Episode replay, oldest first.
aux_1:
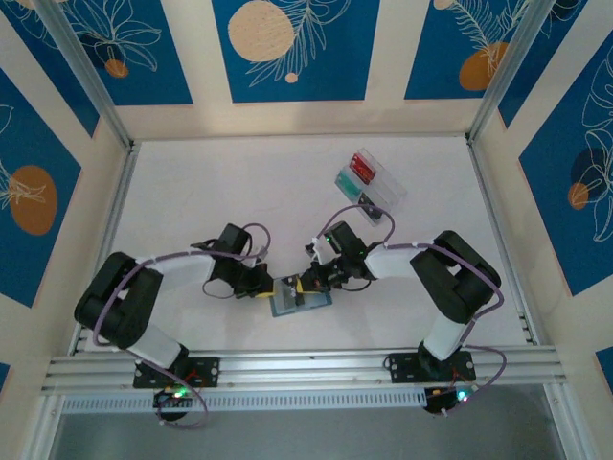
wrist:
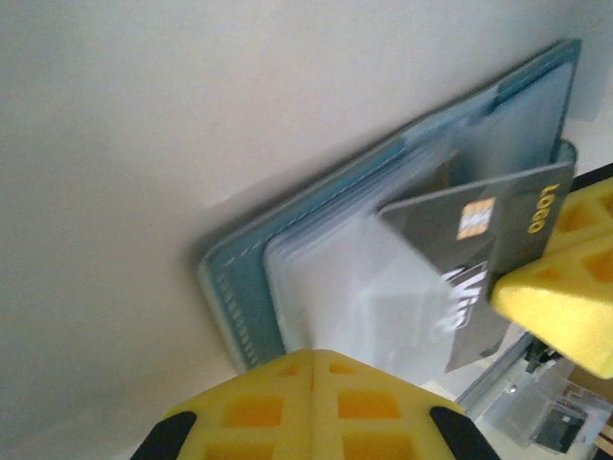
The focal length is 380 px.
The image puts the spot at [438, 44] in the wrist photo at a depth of 9 cm.
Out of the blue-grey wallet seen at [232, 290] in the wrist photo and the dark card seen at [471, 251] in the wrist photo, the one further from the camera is the dark card.
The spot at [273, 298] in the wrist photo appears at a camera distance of 8 cm.
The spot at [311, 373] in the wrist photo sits 8 cm from the camera.
